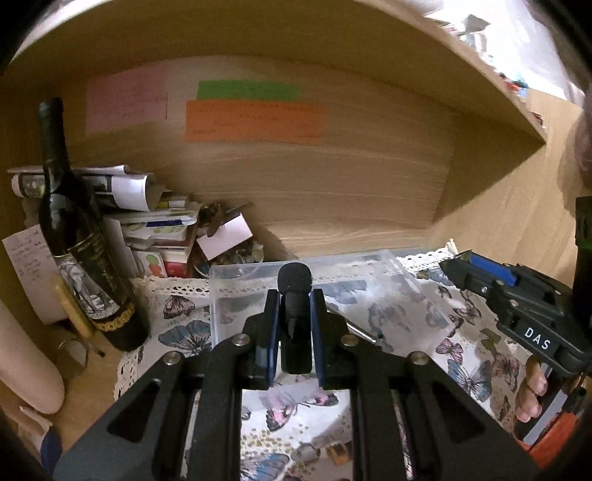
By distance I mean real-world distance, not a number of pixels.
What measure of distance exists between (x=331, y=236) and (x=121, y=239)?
0.353 meters

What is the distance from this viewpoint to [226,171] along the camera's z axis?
320 mm

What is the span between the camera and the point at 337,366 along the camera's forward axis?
68mm

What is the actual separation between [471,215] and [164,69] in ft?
1.969

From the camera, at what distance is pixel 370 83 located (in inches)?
11.31

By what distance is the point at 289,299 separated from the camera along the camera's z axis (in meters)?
0.113

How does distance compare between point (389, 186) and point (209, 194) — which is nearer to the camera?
point (209, 194)

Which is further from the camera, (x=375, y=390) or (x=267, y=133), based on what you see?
(x=267, y=133)

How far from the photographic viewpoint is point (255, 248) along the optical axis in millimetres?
342

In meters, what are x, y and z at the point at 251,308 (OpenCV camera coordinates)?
(-0.061, 0.097, 0.302)

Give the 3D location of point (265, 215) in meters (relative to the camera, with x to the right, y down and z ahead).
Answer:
(-0.051, -0.039, 0.377)

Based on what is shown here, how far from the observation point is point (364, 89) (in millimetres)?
292

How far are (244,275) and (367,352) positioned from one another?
0.238 m

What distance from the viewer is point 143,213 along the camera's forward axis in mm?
231

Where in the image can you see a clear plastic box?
[259,270]

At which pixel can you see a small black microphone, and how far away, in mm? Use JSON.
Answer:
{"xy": [295, 296], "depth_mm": 114}

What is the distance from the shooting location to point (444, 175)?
0.420 meters

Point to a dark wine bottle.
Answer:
(74, 229)

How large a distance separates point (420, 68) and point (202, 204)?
1.077 feet

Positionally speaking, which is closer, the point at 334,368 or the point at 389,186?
the point at 334,368
